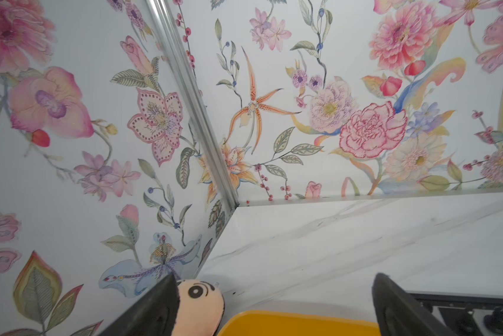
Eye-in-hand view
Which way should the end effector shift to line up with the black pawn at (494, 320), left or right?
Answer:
right
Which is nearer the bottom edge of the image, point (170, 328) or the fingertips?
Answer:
point (170, 328)
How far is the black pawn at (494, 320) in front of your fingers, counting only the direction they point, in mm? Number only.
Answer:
75
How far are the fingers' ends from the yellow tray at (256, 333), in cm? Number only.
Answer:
26
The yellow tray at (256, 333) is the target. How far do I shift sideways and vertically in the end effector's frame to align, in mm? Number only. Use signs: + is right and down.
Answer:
(-27, 234)
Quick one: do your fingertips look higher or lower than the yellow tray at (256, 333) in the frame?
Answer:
higher
